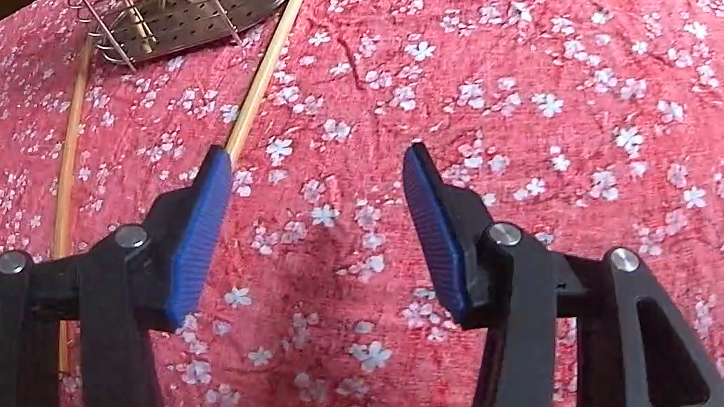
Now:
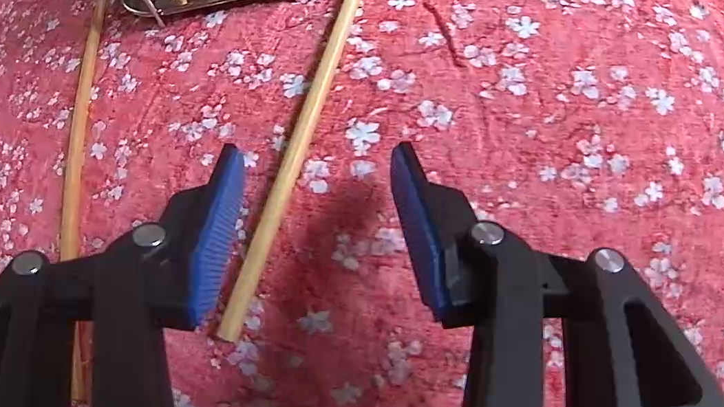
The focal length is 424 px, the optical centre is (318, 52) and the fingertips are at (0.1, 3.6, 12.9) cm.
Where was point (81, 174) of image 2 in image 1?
[71, 193]
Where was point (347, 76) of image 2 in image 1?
[270, 103]
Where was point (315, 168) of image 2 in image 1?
[242, 177]
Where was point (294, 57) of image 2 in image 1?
[232, 91]
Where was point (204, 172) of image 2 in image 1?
[162, 184]
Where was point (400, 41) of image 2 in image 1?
[315, 72]
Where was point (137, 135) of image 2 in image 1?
[113, 159]
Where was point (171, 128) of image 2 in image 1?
[138, 153]
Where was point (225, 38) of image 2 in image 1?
[182, 79]
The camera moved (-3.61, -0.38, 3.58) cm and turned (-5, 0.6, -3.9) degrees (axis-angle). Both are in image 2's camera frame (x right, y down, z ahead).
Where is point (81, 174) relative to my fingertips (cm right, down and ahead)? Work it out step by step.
In image 1: (71, 193)
Lens distortion: too large to triangulate
Depth ≈ 16.3 cm
Right of the camera ≈ -10.6 cm
Down from the camera ≈ 5.5 cm
From the fingertips = (right, down, depth) − fingertips = (-10.6, 5.5, 16.3) − (0.1, 3.6, 12.9) = (-10.7, 1.9, 3.4) cm
Between the fingers? no
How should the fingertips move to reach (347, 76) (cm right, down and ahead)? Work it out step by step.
In image 1: (270, 103)
Lens distortion: small
Corrected for the turn = (270, 103) rotated by (5, -0.6, 3.9) degrees = (264, 62)
Shift in x = 264 − 347 = -83 px
Pixels from centre = 264 − 318 = -54 px
Depth = (focal length × move right − pixels from centre × move ahead) ÷ shift = (424 × (-3.61) − (-54) × 3.58) ÷ (-83) = (-1530.64 − (-193.32)) ÷ (-83) = -1337.32 ÷ (-83) = 16.1 cm
Right of the camera = (x − centre x) × depth ÷ focal length = (347 − 318) × 16.1 ÷ 424 = 1.1 cm
Down from the camera = (y − centre y) × depth ÷ focal length = (76 − 52) × 16.1 ÷ 424 = 0.9 cm
From the fingertips = (right, down, depth) − fingertips = (1.1, 0.9, 16.1) − (0.1, 3.6, 12.9) = (1.0, -2.7, 3.2) cm
Between the fingers? no
